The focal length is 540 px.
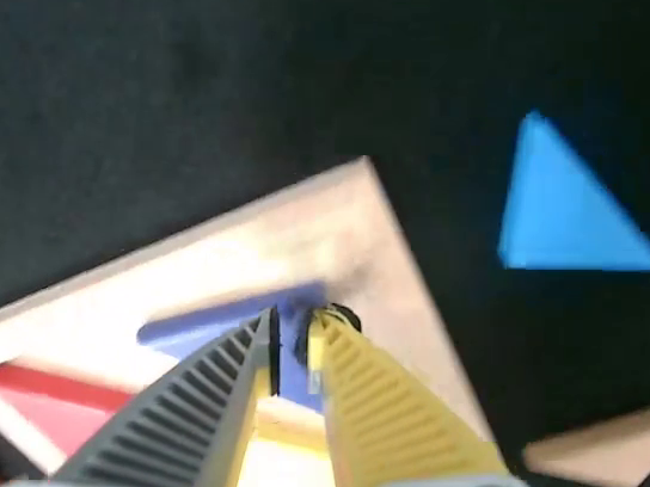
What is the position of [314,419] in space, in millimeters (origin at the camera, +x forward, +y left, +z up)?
(147, 3, -48)

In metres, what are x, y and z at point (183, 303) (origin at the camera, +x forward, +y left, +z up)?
(0.124, 0.033, -0.014)

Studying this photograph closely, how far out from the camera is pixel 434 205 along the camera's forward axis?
11.1cm

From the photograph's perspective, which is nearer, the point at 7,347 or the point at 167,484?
the point at 167,484

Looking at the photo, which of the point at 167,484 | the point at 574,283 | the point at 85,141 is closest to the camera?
the point at 167,484

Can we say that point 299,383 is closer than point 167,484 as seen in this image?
No

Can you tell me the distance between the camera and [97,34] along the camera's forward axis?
0.092 metres

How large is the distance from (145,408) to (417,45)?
7.7 cm

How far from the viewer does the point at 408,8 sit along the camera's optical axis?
0.300 feet

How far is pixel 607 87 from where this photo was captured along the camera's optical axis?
10.0 cm

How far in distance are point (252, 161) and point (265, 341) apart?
0.118 ft

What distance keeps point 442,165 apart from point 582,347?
0.063 meters

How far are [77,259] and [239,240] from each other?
0.037 meters

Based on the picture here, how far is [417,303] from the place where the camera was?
0.123m

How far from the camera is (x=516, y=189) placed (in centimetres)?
11.1

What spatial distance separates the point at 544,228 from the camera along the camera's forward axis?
0.374 feet

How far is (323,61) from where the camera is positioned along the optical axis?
95mm

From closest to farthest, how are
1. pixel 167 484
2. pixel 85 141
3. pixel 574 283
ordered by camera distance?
pixel 167 484 < pixel 85 141 < pixel 574 283

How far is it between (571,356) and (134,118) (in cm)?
11.4

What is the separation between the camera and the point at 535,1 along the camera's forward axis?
0.093m

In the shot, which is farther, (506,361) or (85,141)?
(506,361)

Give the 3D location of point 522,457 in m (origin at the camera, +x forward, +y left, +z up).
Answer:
(0.158, -0.056, -0.061)

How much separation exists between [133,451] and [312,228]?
54 millimetres
